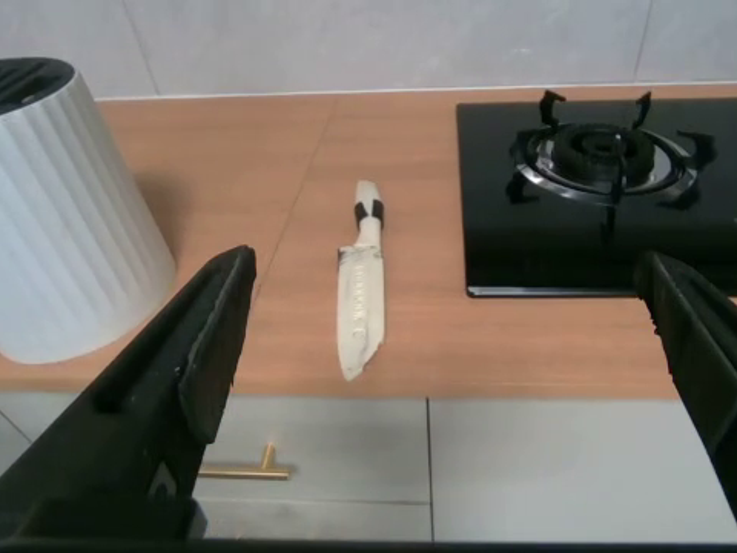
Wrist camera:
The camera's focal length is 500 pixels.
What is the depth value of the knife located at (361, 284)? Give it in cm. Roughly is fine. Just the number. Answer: 42
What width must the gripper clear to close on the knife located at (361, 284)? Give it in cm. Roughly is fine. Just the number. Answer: 4
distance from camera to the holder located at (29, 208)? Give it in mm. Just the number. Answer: 341
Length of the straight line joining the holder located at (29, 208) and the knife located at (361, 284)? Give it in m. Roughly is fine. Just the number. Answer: 0.24
